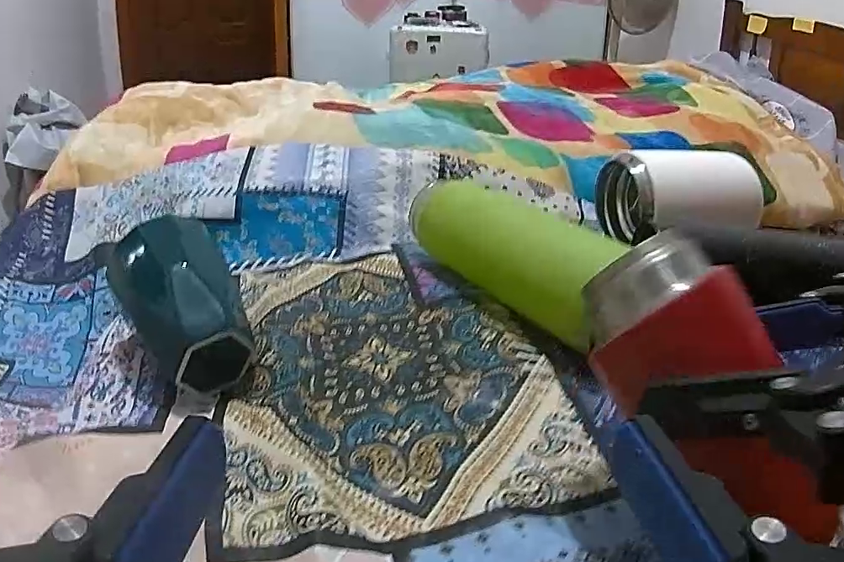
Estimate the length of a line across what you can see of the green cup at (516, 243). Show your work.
Physical size ≈ 6.4 cm
Opposite edges: (490, 298), (534, 205)
Apparent size = √((534 − 490)² + (298 − 205)²) = 103 px
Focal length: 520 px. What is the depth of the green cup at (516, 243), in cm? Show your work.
Depth = focal length × physical size / apparent size = 520 × 6.4 / 103 = 32.3 cm
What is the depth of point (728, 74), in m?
1.20
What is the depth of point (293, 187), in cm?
55.1
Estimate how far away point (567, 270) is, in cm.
26.3
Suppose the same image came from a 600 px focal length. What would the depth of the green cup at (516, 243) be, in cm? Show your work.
Depth = focal length × physical size / apparent size = 600 × 6.4 / 103 = 37.3 cm
